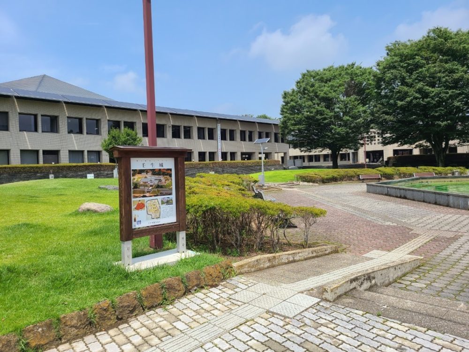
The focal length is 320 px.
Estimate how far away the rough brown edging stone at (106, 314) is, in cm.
363.3
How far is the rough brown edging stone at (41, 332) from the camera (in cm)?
321.4
